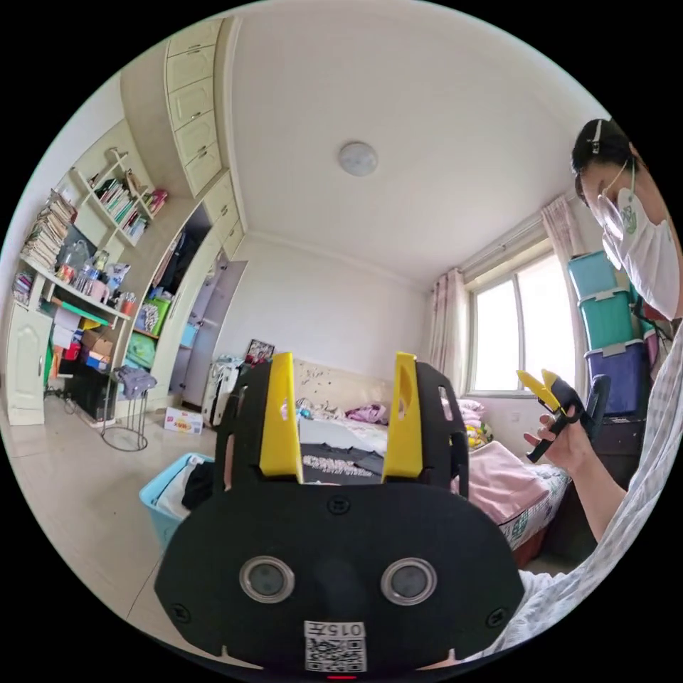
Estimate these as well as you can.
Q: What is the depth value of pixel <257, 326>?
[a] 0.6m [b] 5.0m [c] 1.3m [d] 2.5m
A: [d] 2.5m
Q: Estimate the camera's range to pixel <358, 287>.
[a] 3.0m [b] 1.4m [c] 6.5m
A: [a] 3.0m
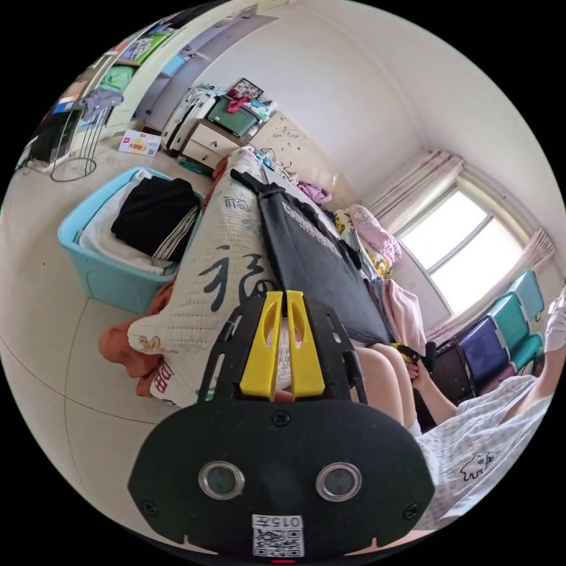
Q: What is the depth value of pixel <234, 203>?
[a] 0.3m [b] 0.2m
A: [a] 0.3m
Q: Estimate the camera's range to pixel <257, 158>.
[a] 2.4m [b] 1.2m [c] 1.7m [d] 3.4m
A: [b] 1.2m
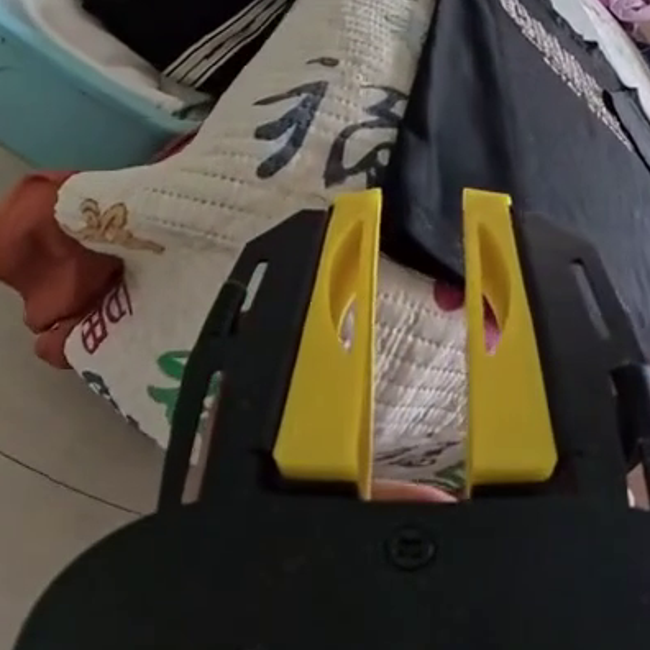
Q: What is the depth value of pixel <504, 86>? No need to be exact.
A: 0.3m
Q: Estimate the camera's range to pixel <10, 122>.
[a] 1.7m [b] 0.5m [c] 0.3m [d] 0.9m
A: [b] 0.5m
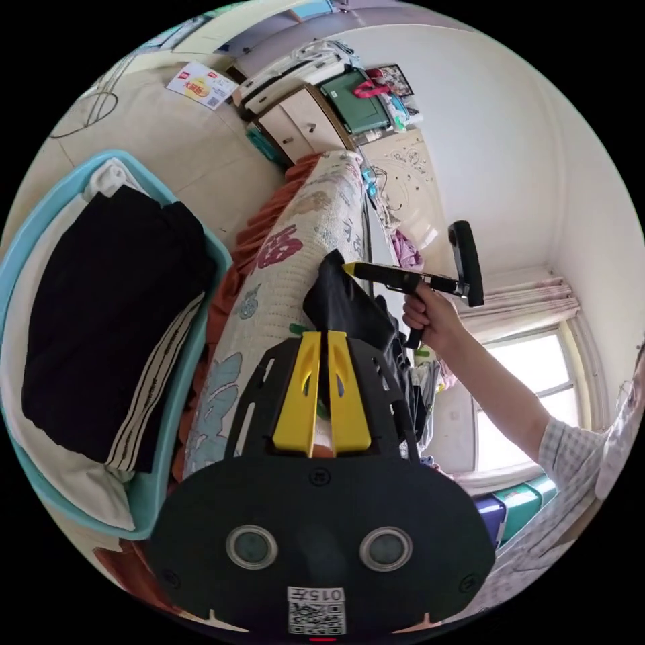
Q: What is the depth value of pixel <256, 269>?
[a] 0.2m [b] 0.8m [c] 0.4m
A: [a] 0.2m
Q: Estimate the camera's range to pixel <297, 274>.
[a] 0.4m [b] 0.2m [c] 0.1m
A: [b] 0.2m
